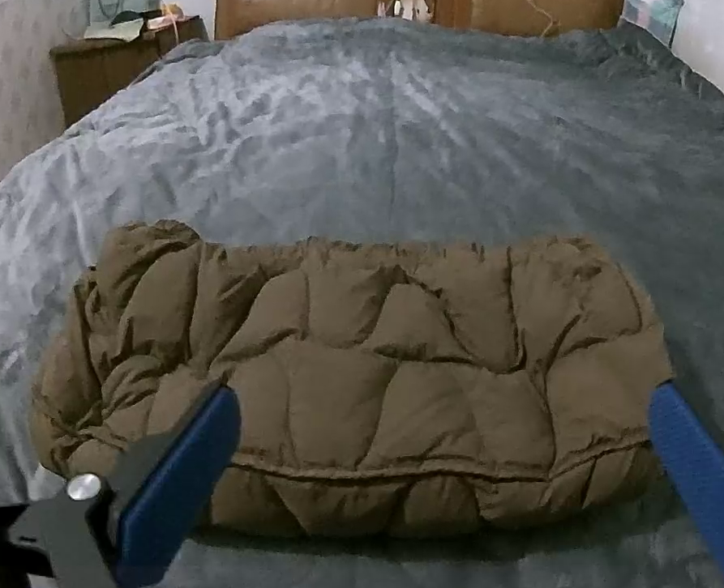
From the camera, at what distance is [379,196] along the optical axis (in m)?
0.789

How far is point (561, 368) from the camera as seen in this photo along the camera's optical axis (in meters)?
0.342

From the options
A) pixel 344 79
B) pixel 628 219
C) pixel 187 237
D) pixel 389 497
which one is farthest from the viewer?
pixel 344 79

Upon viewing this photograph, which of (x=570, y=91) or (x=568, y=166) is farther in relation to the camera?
(x=570, y=91)

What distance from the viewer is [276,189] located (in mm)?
811

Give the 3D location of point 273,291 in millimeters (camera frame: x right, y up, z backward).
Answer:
(-75, 2, -419)

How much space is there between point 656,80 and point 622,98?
12.08 inches

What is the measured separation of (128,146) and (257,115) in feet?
1.050

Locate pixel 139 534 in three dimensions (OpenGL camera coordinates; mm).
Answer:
(-42, -45, -78)

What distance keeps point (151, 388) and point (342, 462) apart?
0.582 feet

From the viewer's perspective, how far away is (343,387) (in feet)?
1.085

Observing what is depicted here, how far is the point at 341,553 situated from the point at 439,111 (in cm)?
101.5

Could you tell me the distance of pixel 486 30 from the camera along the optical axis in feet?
5.966

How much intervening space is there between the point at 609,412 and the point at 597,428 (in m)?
0.013

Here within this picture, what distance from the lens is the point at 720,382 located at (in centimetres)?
43.0

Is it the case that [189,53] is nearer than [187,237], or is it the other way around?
[187,237]

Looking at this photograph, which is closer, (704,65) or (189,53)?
(704,65)

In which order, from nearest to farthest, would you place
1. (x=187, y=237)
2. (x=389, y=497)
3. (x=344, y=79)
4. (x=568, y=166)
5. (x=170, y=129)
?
(x=389, y=497) < (x=187, y=237) < (x=568, y=166) < (x=170, y=129) < (x=344, y=79)

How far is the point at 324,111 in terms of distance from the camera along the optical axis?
113.4cm

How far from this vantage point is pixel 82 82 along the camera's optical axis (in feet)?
6.135

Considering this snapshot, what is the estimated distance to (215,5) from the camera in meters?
2.011

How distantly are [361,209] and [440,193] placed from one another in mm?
138

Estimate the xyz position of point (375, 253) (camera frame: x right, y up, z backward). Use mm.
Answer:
(13, 38, -476)
